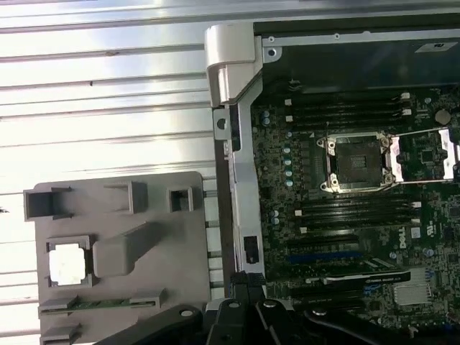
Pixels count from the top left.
the cpu located at column 68, row 262 width, estimated - 4.3 centimeters
the socket located at column 356, row 162 depth - 36.0 centimeters
true distance the socket located at column 356, row 162 to the cpu located at column 68, row 262 - 38.0 centimeters
